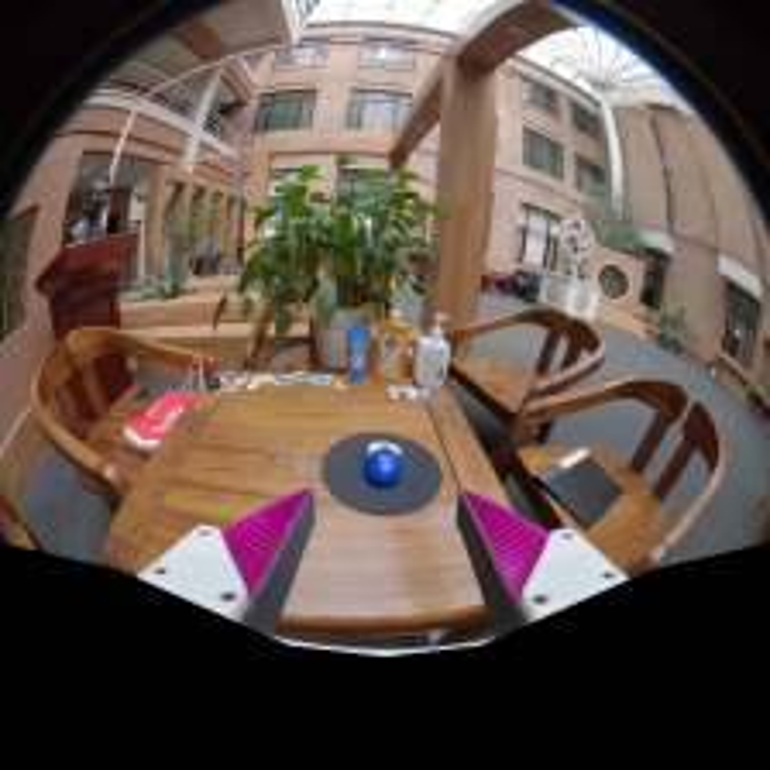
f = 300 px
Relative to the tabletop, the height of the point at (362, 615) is zero centimetres.
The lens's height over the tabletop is thirty-seven centimetres.
